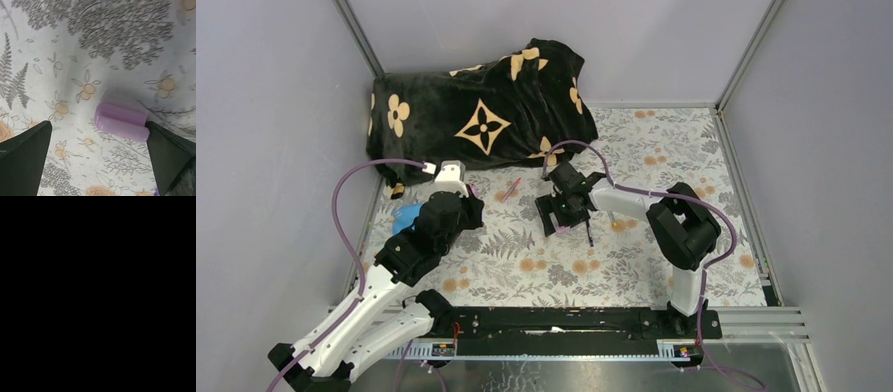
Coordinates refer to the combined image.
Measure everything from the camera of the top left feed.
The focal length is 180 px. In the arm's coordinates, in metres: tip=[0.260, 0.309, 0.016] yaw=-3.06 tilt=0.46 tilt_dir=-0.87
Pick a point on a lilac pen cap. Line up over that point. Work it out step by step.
Lilac pen cap: at (122, 121)
Going straight down, the gripper lands at: (97, 123)
Offset right in the image ≈ 0.021 m
Offset up in the image ≈ 0.005 m
Image right, in the arm's axes = (cos(yaw), sin(yaw)) = (cos(-3.06), sin(-3.06)) = (-0.997, -0.082)
Image up, in the arm's axes = (-sin(yaw), cos(yaw)) = (0.082, -0.997)
Move = offset right * image right + offset up * image up = 0.021 * (-0.997, -0.082) + 0.005 * (0.082, -0.997) = (-0.021, -0.007) m
New position = tip + move = (0.260, 0.309) + (-0.021, -0.007) = (0.239, 0.302) m
Length of the move = sqrt((-0.021)^2 + (-0.007)^2) = 0.022 m
Lined up already (within 0.02 m)? 0.022 >= 0.02, so no
